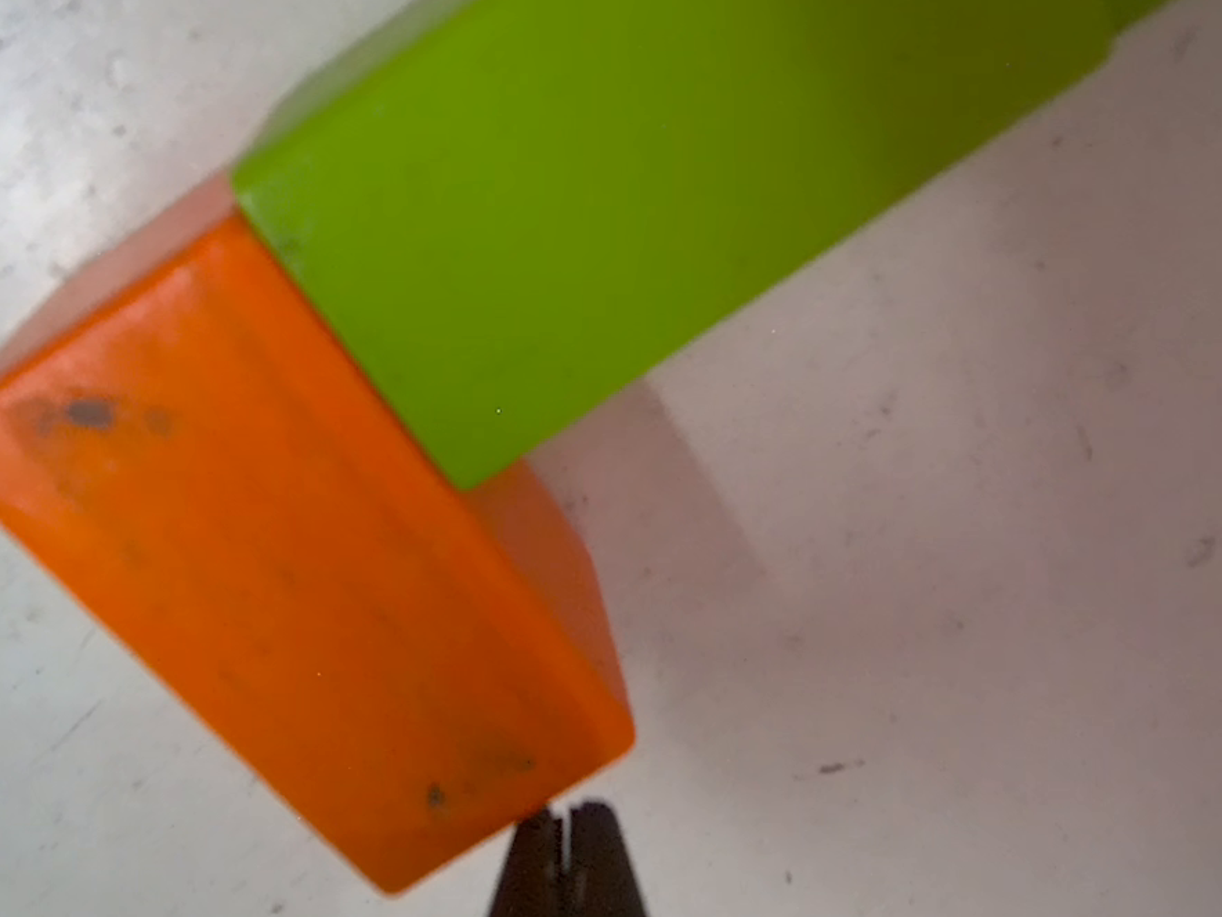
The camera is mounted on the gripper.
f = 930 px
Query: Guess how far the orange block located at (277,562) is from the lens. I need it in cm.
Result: About 7.6 cm from the camera.
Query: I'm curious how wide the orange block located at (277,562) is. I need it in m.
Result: Best guess: 0.030 m.
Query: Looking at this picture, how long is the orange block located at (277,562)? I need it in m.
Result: Estimated 0.058 m.
